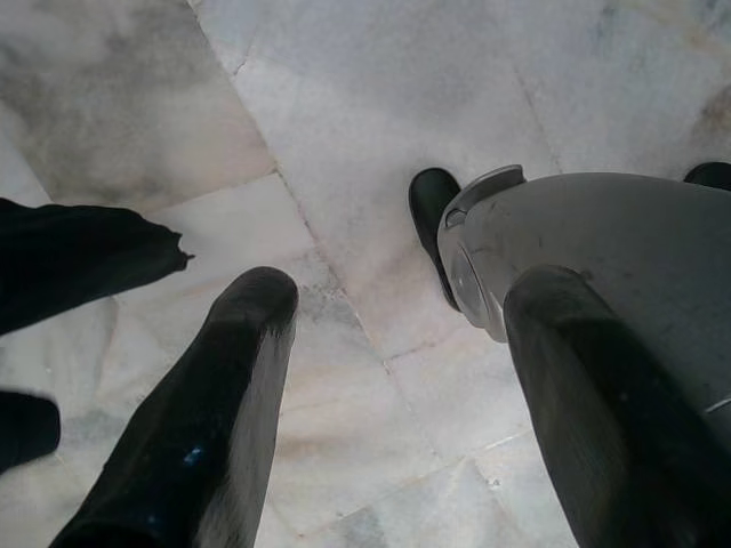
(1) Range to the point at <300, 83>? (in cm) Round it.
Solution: 55cm
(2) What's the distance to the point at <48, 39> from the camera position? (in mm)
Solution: 560mm
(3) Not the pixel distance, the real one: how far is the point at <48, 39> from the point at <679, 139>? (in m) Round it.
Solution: 0.78m
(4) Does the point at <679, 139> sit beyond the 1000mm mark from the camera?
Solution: no
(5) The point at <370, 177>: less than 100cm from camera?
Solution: yes
